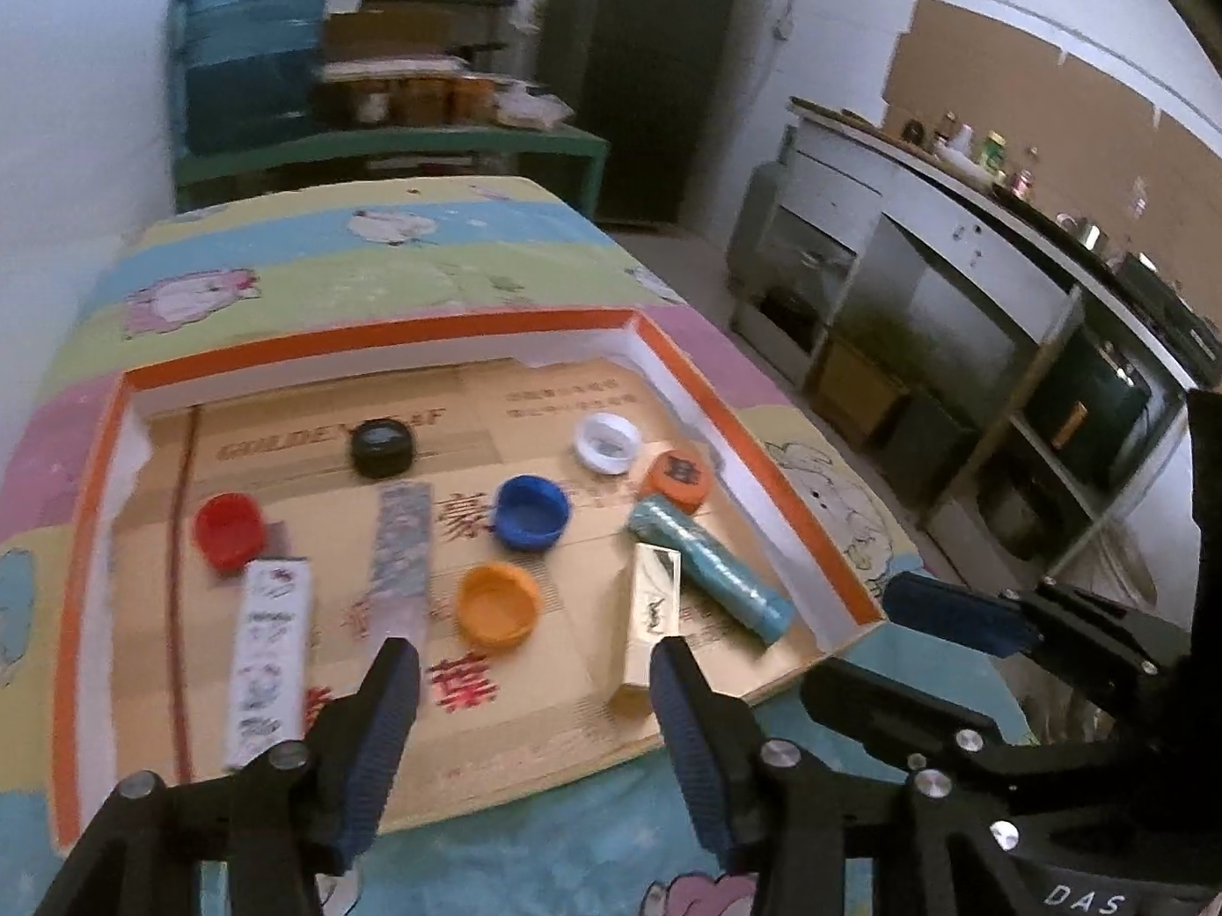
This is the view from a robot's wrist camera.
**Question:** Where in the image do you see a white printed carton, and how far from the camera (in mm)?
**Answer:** (267,663), 154 millimeters

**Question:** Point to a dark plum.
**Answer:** no dark plum visible

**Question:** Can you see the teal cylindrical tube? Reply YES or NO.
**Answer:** YES

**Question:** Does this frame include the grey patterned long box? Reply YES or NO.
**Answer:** YES

